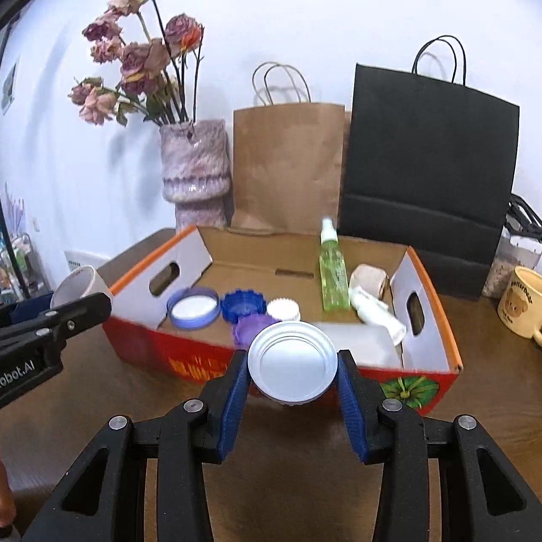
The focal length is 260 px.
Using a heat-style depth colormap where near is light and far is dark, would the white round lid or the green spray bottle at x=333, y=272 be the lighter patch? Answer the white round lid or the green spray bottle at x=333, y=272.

The white round lid

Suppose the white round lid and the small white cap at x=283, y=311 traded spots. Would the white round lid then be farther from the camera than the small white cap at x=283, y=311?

Yes

